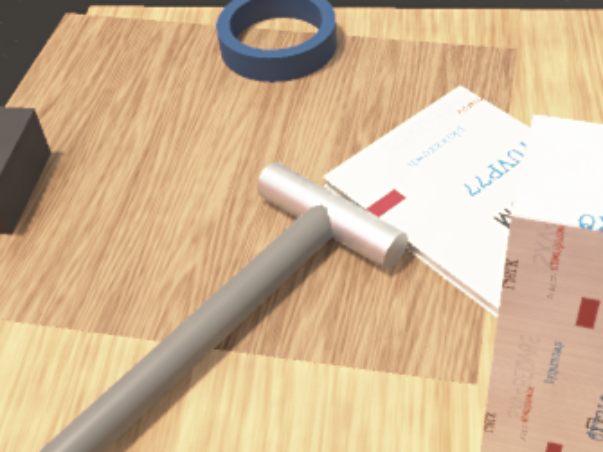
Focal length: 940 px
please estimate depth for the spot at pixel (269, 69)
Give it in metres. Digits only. 0.74
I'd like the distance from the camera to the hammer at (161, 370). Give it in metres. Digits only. 0.54
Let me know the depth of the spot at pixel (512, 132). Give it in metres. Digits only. 0.67
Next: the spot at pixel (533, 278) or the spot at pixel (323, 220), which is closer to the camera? spot at pixel (533, 278)
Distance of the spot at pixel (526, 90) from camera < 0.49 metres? No
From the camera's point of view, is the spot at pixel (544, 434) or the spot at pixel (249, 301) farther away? spot at pixel (249, 301)
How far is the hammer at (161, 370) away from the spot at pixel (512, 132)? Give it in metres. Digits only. 0.31
